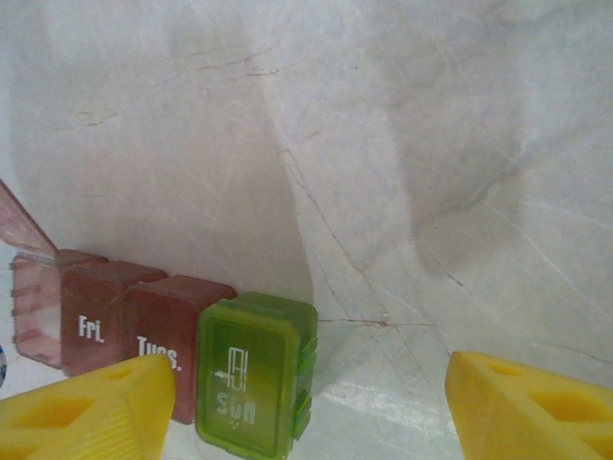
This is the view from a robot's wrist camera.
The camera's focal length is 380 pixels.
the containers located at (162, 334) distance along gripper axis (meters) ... 0.016
